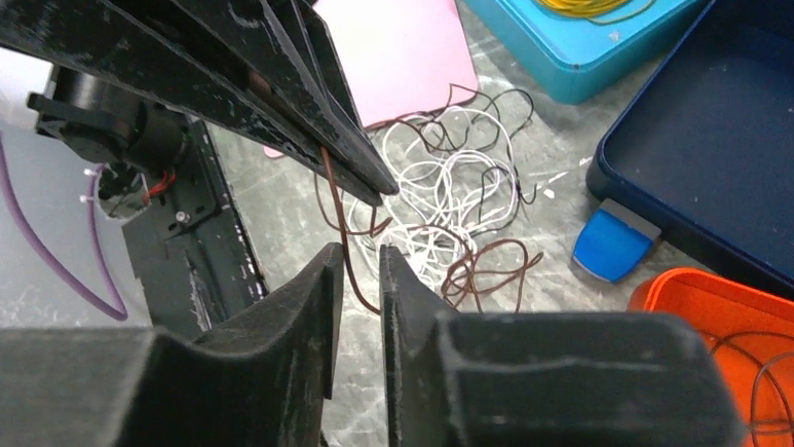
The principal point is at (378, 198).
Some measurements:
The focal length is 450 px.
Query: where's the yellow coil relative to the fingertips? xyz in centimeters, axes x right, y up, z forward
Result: [18.2, 19.1, 23.7]
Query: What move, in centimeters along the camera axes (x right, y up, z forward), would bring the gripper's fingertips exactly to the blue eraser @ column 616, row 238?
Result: [17.6, -1.0, 16.8]
